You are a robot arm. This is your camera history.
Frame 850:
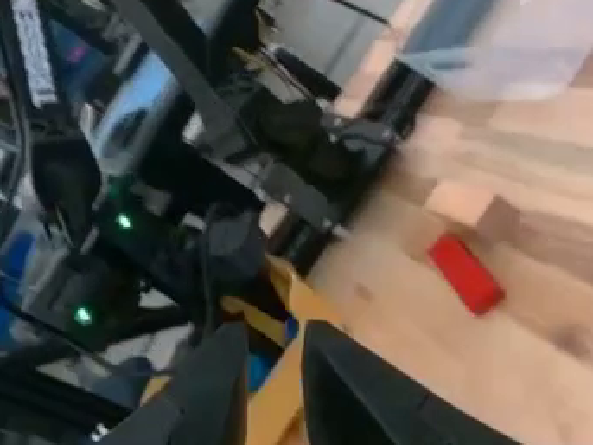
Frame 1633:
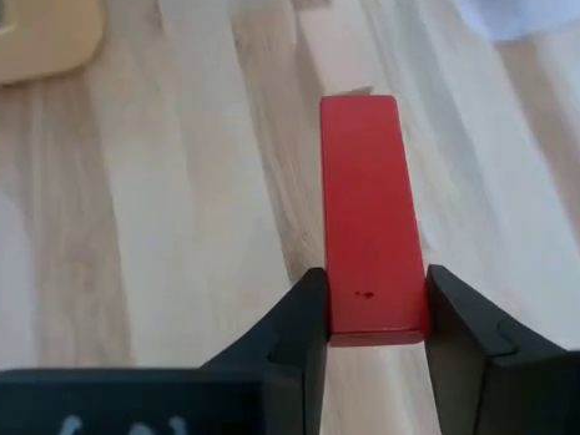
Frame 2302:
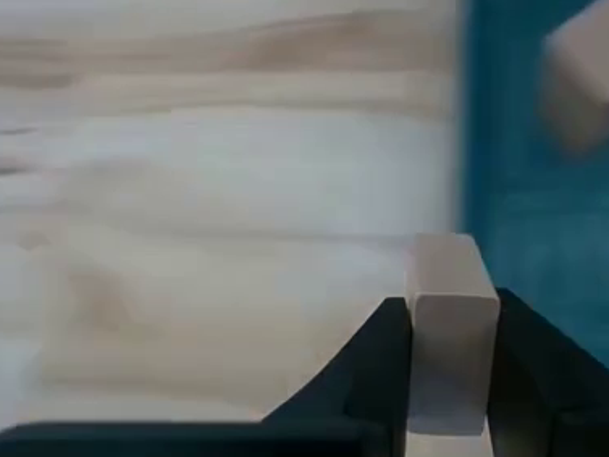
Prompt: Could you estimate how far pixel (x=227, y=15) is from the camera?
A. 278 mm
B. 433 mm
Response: A

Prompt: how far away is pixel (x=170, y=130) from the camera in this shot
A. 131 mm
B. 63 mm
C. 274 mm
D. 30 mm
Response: C

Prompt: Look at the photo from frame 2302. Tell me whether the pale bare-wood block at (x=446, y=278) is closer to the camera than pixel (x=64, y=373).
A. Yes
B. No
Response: A

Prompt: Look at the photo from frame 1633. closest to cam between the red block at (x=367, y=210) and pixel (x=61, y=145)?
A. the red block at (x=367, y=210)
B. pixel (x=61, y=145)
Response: A

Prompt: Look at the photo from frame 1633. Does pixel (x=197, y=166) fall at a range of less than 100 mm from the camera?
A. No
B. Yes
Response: A

